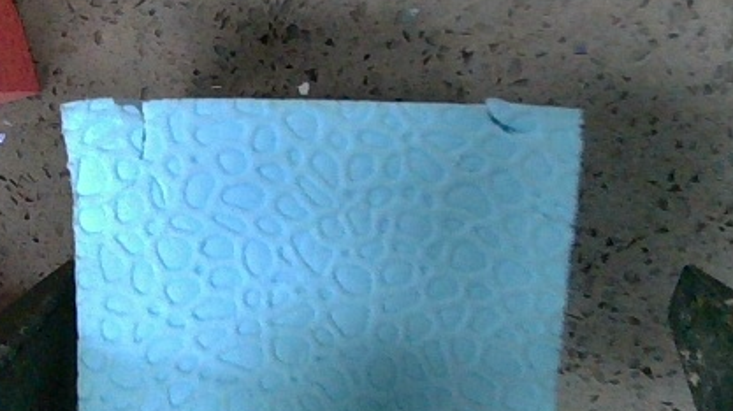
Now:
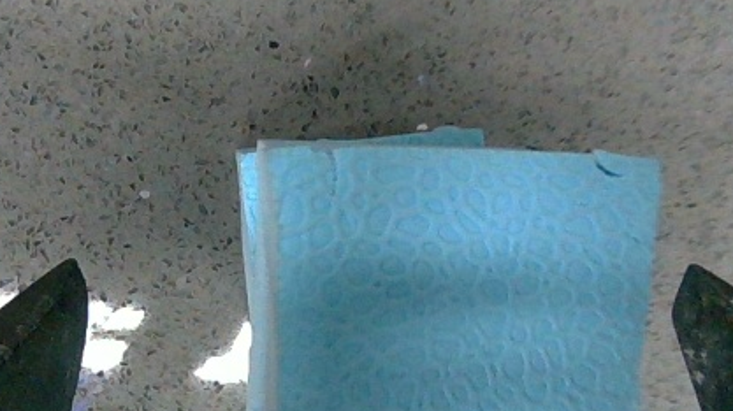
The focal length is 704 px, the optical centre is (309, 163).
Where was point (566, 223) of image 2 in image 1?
moved
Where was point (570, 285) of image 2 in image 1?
moved
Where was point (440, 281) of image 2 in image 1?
moved
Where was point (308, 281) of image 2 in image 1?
moved
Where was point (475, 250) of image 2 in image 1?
moved
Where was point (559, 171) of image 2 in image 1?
moved
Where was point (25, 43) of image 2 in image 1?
out of view
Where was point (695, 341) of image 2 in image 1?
on the gripper
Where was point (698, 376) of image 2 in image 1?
on the gripper
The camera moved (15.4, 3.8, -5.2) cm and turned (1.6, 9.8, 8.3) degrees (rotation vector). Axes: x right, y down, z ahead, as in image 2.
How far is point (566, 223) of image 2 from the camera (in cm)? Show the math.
Match in image 1: it moved, so can't triangulate
Estimated depth ≈ 10.6 cm
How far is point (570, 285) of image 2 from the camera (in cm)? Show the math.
Match in image 1: it moved, so can't triangulate
Estimated depth ≈ 10.6 cm
